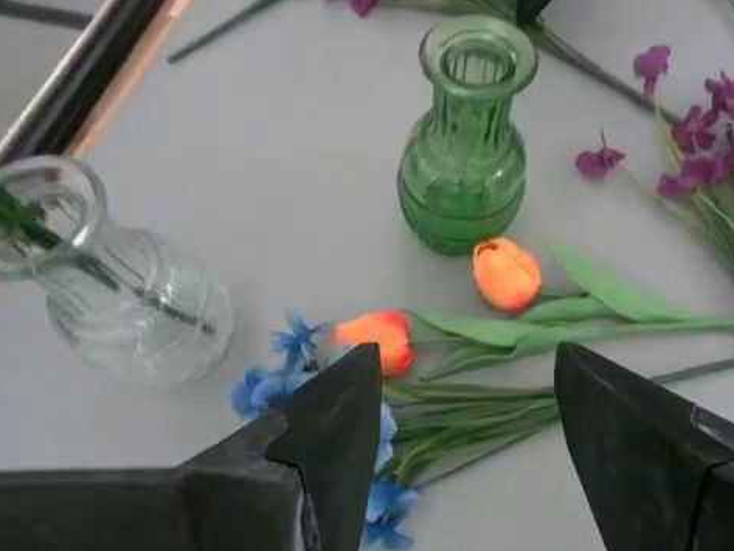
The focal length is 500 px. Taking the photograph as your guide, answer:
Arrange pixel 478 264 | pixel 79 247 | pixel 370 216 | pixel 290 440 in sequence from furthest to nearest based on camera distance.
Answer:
pixel 370 216 > pixel 478 264 > pixel 79 247 > pixel 290 440

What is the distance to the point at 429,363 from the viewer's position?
0.288 meters

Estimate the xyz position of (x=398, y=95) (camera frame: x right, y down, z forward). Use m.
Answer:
(0.024, -0.135, 0.378)

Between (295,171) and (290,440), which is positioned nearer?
(290,440)

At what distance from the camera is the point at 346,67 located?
1.290 ft

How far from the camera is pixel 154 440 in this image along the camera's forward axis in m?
0.286

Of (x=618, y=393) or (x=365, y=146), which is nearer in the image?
(x=618, y=393)

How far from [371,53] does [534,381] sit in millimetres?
279

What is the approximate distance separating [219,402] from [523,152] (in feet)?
0.712

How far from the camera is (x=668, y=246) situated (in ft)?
1.010

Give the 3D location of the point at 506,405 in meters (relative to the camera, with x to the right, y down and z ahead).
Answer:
(0.074, 0.068, 0.257)

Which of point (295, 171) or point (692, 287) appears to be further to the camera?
point (295, 171)

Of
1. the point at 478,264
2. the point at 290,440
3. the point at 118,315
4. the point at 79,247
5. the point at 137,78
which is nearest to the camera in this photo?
the point at 290,440

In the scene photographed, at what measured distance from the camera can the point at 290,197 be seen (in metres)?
0.347

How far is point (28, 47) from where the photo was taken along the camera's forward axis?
5.419 ft

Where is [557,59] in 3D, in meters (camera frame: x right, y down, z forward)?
(0.151, -0.170, 0.382)

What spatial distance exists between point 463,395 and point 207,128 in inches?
10.37

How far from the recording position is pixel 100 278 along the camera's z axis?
20.6cm

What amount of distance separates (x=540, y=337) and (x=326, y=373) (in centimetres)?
21.7

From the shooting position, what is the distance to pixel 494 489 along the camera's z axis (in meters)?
0.258

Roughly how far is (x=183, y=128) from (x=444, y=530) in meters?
0.318

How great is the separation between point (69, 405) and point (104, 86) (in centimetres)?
23.5

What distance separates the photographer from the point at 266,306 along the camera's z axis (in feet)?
1.032
